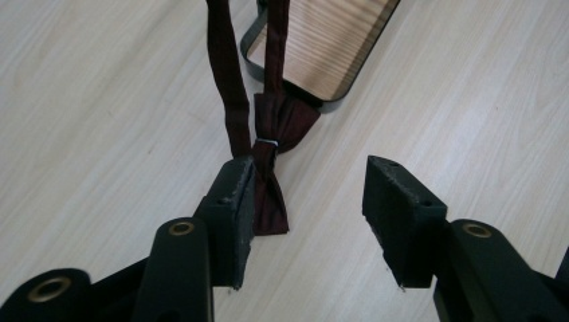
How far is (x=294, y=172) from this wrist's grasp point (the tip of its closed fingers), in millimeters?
137

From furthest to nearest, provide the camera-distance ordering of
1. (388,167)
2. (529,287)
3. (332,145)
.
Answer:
(332,145) > (388,167) > (529,287)

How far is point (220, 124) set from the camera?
25.8cm

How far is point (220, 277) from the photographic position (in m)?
0.076

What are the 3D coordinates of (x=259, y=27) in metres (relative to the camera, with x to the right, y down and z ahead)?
(-0.022, -0.119, 0.258)

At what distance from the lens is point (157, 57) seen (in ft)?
0.885

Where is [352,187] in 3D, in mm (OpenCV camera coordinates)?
(58, 22, 249)

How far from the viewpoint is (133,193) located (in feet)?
0.808

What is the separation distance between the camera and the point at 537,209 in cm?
24.7

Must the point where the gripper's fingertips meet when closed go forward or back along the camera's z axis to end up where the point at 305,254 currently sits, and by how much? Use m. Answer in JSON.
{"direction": "forward", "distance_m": 0.125}

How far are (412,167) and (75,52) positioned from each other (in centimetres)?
32.5

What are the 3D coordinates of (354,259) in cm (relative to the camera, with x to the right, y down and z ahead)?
(5.8, 8.1, 23.8)

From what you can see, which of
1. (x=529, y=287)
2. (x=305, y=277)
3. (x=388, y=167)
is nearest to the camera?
(x=529, y=287)

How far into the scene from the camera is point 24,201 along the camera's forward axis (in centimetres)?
24.5

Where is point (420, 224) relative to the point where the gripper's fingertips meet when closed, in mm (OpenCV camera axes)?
(24, 8, -42)

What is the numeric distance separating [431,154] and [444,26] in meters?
0.130

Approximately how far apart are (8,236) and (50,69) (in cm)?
15.1

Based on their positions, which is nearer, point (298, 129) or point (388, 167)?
point (388, 167)

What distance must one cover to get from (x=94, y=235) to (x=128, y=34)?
186 mm

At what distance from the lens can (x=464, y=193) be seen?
249 millimetres

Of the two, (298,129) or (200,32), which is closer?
(298,129)

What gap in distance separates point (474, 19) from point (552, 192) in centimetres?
17.4

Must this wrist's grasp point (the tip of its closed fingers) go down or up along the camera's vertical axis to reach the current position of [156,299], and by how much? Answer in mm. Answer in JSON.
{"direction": "down", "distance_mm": 16}

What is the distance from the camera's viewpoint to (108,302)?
6.0 cm

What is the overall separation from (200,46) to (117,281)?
252 millimetres

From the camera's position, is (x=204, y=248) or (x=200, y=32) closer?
(x=204, y=248)

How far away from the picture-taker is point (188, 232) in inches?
2.64
